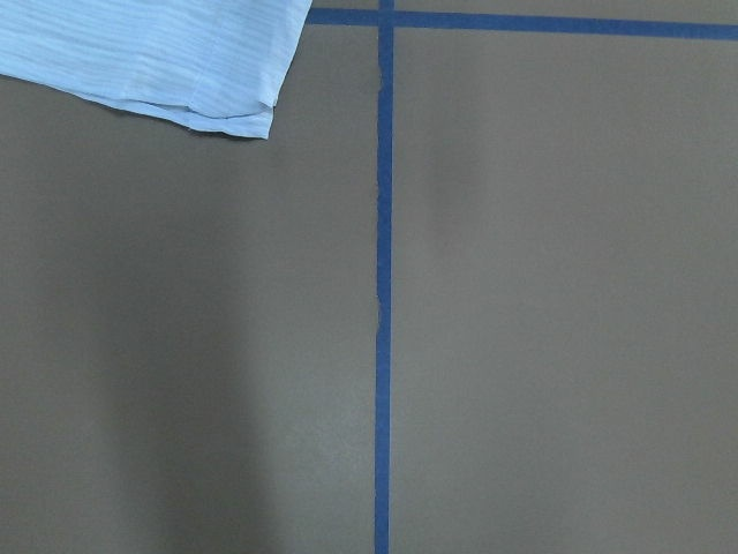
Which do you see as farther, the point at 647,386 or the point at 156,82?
the point at 647,386

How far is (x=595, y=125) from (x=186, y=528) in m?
0.387

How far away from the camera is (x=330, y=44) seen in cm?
34.3

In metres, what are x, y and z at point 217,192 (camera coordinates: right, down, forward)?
(-0.098, -0.054, 0.343)

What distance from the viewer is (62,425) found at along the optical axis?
0.346 meters

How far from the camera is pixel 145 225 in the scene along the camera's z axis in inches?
13.42

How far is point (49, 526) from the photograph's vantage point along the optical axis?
0.349 m

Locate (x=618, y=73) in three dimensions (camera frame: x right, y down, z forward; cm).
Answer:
(16.8, -13.6, 36.0)

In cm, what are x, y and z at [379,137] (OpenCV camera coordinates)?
(0.6, -9.0, 34.9)

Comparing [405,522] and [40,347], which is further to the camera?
[405,522]

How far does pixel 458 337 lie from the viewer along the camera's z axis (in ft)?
1.194

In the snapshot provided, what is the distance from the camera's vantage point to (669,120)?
0.365 m

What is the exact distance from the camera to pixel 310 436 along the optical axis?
14.19 inches

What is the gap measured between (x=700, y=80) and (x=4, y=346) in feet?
1.624

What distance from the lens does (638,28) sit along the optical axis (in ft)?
1.176

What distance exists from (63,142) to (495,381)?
32.1cm

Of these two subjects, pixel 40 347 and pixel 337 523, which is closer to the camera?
pixel 40 347

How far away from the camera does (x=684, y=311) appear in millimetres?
377

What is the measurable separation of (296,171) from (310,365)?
12.8cm

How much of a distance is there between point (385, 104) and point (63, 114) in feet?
0.663

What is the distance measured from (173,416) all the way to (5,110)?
0.219 metres
